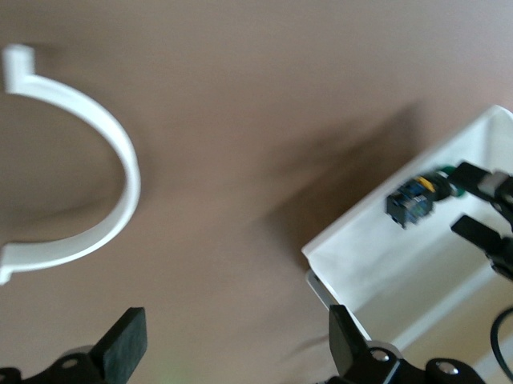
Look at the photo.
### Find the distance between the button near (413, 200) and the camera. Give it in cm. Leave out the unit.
32.7

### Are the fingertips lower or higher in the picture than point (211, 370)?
Higher.

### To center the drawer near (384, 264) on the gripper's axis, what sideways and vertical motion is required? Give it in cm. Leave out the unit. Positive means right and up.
(+18.7, -5.9)

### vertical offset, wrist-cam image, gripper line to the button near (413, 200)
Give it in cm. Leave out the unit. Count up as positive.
+4.3

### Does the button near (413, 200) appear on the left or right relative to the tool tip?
right

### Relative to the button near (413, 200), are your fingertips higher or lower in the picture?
Lower.

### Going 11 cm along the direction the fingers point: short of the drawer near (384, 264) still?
Yes.

